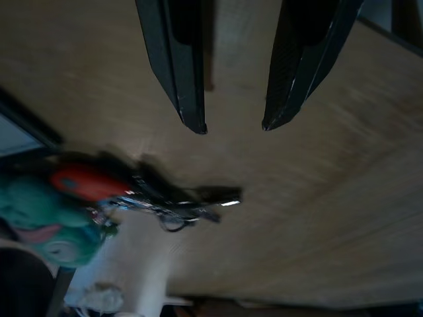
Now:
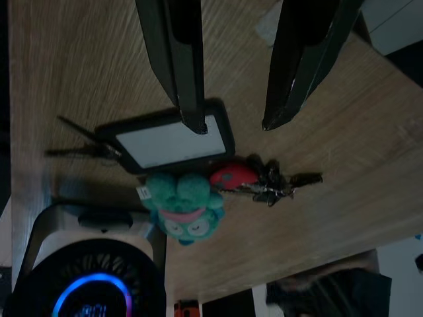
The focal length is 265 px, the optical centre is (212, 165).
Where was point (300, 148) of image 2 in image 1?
[162, 142]
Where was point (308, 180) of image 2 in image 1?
[217, 198]
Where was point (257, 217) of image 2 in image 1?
[195, 245]
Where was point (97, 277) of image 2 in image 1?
out of view
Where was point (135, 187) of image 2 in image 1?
hidden
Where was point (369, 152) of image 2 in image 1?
[295, 153]
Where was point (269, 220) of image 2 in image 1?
[217, 251]
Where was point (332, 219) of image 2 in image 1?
[313, 261]
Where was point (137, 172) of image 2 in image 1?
out of view
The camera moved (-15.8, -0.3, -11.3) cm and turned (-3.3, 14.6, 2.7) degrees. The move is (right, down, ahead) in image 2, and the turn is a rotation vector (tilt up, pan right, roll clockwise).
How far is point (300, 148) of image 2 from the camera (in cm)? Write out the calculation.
Same point in image 1: (162, 142)
Lens distortion: small
With the camera's turn undone = (162, 142) rotated by (3.3, -14.6, -2.7) degrees = (85, 128)
Parallax in x = 85 - 300 = -215 px
Pixels from centre = 85 - 212 = -127 px
Depth = (focal length · move right - pixels from centre · move ahead) / parallax = (265 · (-15.8) - (-127) · (-11.3)) / (-215) = (-4187 - 1435.1) / (-215) = -5622.1 / (-215) = 26.1 cm
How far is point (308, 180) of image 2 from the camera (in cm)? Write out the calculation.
Same point in image 1: (217, 198)
Lens distortion: small
With the camera's turn undone = (217, 198) rotated by (3.3, -14.6, -2.7) degrees = (150, 185)
Parallax in x = 150 - 308 = -158 px
Pixels from centre = 150 - 212 = -62 px
Depth = (focal length · move right - pixels from centre · move ahead) / parallax = (265 · (-15.8) - (-62) · (-11.3)) / (-158) = (-4187 - 700.6) / (-158) = -4887.6 / (-158) = 30.9 cm
